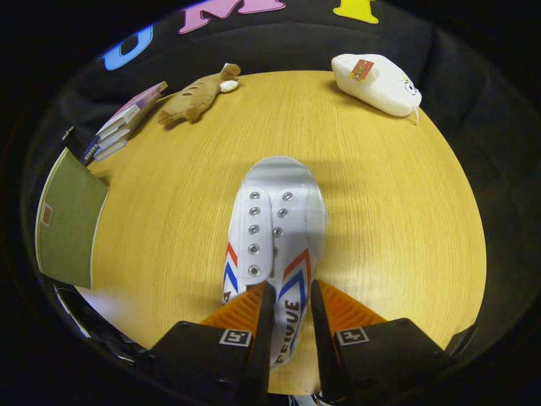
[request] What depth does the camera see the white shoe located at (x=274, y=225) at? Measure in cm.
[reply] 14.6 cm
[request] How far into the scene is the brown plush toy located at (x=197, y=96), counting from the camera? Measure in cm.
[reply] 31.5 cm
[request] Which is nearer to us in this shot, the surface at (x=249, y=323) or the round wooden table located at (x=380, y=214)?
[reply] the surface at (x=249, y=323)
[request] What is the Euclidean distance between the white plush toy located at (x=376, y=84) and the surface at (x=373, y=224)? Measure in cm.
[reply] 25.5 cm
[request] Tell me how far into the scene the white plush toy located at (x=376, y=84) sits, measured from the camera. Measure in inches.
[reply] 7.9 in
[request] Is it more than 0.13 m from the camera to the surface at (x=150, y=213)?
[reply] yes
